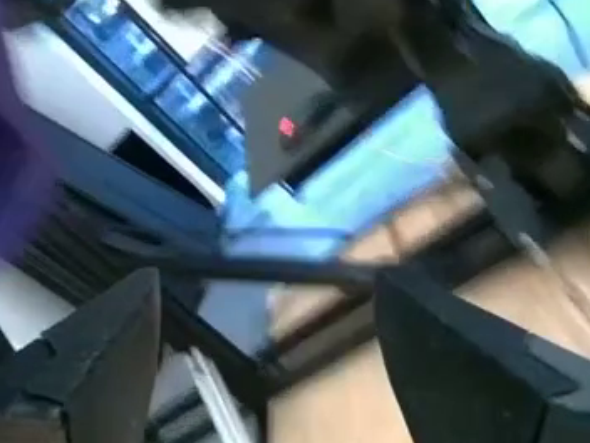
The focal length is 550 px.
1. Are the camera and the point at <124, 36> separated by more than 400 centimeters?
No.
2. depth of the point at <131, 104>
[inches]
121.0
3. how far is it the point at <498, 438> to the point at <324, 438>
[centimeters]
47.3
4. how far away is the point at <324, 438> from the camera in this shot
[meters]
0.512
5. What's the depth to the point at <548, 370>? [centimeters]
6.9
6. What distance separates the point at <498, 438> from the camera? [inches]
2.8
